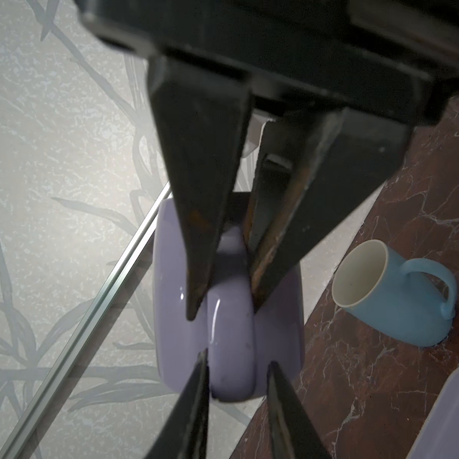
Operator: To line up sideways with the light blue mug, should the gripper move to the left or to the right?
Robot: right
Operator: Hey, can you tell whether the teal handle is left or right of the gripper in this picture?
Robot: right
